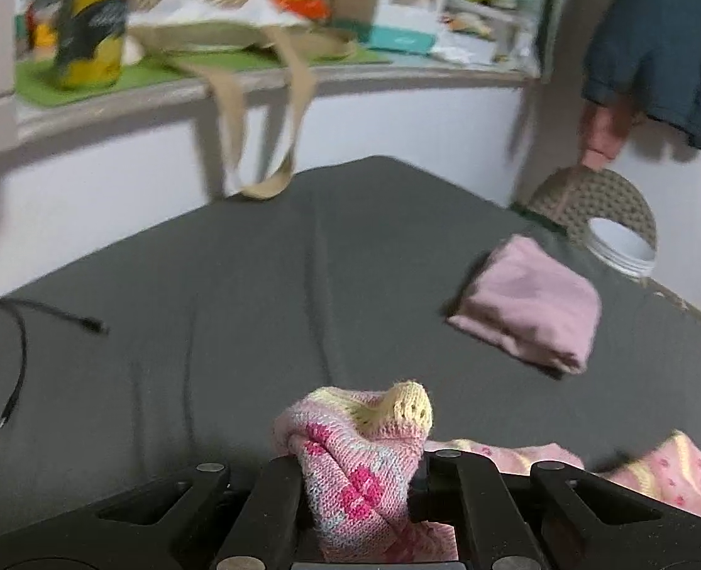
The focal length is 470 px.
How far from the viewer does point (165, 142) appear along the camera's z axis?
42.4cm

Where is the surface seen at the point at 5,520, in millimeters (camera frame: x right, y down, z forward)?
(-206, 131, 192)

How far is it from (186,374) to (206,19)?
40.0 cm

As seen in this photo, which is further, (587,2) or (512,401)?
(587,2)

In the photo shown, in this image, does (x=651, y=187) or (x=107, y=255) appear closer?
(x=107, y=255)

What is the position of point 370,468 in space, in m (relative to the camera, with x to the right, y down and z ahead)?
(0.004, 0.039, 0.095)

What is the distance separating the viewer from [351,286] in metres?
0.44

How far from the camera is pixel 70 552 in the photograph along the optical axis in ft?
0.18

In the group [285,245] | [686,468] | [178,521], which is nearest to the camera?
[178,521]

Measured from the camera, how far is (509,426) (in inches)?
13.13

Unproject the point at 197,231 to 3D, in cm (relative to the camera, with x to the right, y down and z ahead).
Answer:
(-15.9, -5.6, 46.5)

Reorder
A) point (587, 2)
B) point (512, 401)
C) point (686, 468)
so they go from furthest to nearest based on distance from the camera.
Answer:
1. point (587, 2)
2. point (512, 401)
3. point (686, 468)

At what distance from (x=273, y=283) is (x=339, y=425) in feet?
1.07

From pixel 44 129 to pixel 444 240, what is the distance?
1.427 ft

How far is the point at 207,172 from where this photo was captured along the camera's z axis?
0.49 m

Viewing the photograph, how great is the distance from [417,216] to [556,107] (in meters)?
1.17

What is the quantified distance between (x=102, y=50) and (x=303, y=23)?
329 millimetres

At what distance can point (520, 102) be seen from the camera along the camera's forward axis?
4.064 ft

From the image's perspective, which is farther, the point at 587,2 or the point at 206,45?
the point at 587,2

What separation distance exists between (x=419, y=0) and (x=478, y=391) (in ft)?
2.40

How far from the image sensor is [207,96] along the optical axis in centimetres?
41.2

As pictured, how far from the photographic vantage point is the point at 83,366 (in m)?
0.30

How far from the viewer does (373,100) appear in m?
0.67
